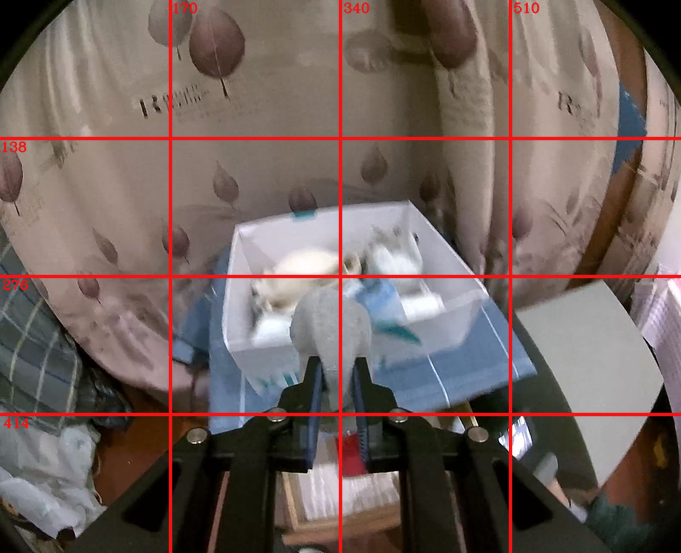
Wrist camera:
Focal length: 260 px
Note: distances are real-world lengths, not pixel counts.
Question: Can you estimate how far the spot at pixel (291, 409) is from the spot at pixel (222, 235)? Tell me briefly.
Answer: About 53.4cm.

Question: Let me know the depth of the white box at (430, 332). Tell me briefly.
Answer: About 28.7cm.

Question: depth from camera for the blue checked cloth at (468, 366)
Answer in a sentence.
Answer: The blue checked cloth at (468, 366) sits about 32.1cm away.

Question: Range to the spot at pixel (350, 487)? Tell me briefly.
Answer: Around 39.5cm.

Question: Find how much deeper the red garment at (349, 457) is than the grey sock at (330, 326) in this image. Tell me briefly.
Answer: 27.7cm farther.

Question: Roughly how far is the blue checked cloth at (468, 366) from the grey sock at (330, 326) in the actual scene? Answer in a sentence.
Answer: I get 28.3cm.

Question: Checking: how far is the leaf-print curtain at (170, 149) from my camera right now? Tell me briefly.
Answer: Roughly 34.8cm from the viewpoint.

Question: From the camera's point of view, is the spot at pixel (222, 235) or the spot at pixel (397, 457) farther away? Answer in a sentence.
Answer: That would be the spot at pixel (222, 235).

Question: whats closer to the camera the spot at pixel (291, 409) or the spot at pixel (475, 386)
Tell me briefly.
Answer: Looks like the spot at pixel (291, 409).

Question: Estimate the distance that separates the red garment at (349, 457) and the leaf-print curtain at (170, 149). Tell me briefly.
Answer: Somewhere around 64.4cm.

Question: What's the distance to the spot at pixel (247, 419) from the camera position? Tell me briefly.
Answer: Looks like 28.4cm.

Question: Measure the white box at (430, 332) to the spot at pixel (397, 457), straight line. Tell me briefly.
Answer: 24.0cm or so.

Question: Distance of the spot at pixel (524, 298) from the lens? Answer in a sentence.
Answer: Its depth is about 61.6cm.

